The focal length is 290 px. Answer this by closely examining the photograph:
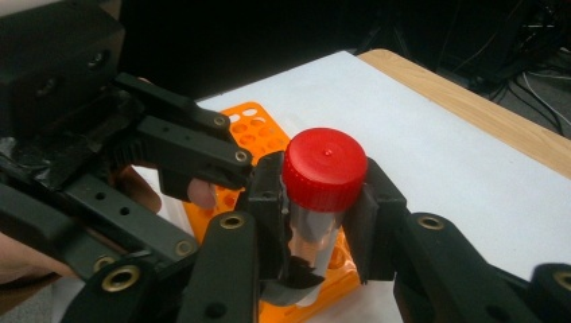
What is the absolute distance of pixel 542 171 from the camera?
32.2 cm

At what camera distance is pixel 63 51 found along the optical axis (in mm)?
108

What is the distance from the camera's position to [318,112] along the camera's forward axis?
0.424 metres

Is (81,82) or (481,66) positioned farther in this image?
(481,66)

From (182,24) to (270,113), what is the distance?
0.613 metres

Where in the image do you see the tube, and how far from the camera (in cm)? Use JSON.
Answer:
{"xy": [325, 167], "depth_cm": 6.2}

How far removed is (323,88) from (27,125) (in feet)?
1.330

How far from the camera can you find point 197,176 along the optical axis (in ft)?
0.456

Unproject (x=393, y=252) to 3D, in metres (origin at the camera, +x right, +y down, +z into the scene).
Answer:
(0.027, 0.023, 0.073)

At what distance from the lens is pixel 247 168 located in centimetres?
13.8

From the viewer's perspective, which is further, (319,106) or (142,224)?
(319,106)

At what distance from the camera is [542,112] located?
1.347 meters

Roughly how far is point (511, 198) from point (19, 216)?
38.2cm

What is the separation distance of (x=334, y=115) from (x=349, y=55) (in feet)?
0.588

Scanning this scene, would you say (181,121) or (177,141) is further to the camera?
(181,121)

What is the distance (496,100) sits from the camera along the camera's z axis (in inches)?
56.47

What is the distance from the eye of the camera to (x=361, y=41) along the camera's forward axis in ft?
4.913

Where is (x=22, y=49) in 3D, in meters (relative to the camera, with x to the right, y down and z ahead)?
(-0.089, -0.038, 0.098)
